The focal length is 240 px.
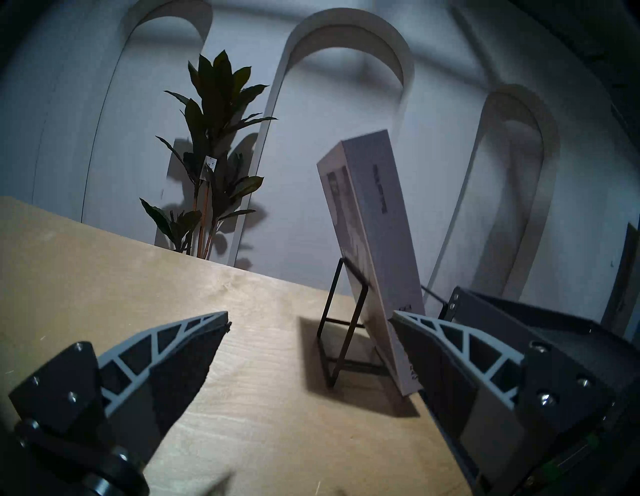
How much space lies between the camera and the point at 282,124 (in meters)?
1.55

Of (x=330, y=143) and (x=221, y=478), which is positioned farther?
(x=330, y=143)

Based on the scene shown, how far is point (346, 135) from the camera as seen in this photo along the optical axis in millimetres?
1572

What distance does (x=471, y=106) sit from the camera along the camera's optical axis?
4.524 ft

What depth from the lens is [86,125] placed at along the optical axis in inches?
54.46

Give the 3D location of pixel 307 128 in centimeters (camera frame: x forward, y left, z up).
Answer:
(156.0, 5.3, 77.8)

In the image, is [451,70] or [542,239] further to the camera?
[542,239]

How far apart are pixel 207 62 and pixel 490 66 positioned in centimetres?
175.3

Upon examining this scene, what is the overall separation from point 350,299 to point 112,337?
1.517 feet

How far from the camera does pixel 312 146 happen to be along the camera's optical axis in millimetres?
1582

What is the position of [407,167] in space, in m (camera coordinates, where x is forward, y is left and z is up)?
(1.444, -0.562, 0.481)

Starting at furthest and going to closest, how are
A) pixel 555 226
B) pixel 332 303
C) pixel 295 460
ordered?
pixel 555 226 → pixel 332 303 → pixel 295 460

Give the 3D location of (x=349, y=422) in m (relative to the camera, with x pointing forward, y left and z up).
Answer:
(0.240, -0.037, -0.187)

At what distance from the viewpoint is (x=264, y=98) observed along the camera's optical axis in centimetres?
133.8

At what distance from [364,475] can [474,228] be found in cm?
194.2

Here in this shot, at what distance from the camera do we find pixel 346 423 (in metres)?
0.24

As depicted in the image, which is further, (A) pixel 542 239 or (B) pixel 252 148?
(A) pixel 542 239

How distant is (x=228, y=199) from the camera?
4.307 ft

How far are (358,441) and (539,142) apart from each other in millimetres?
2465

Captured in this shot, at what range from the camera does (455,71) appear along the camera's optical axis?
4.388ft

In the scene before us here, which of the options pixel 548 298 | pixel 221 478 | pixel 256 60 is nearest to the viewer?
pixel 221 478

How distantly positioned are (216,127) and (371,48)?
118.4 cm

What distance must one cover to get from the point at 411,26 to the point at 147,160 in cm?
196.1
